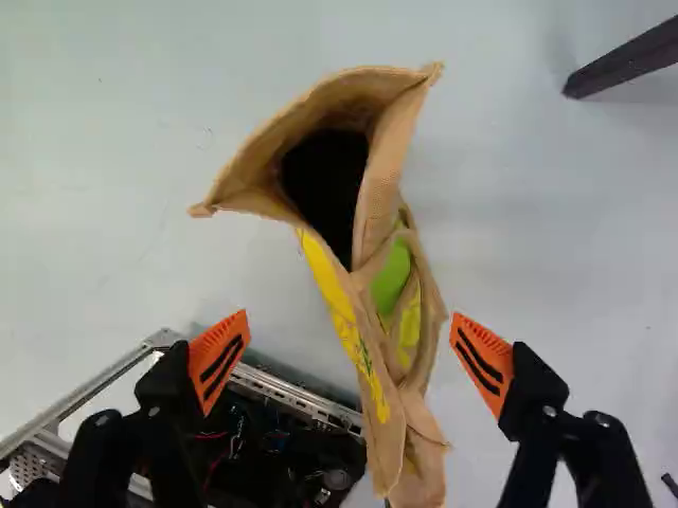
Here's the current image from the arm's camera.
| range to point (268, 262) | 547mm. |
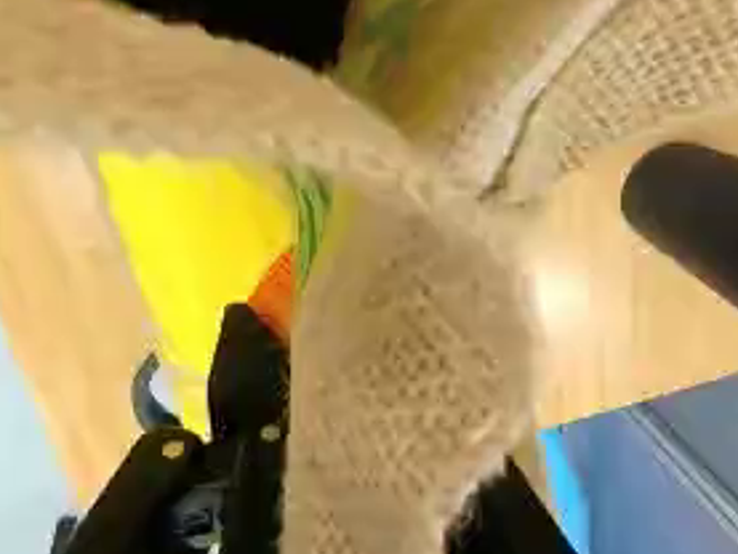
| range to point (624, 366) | 506mm. |
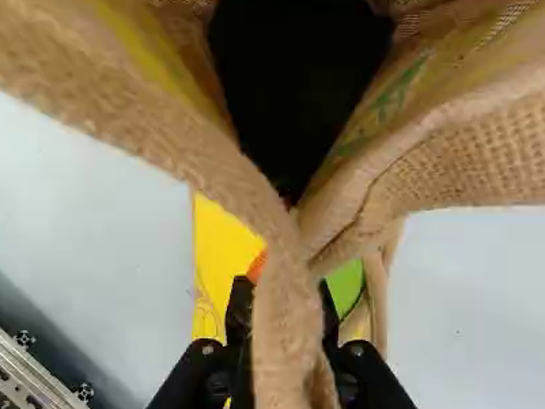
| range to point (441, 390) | 410mm. |
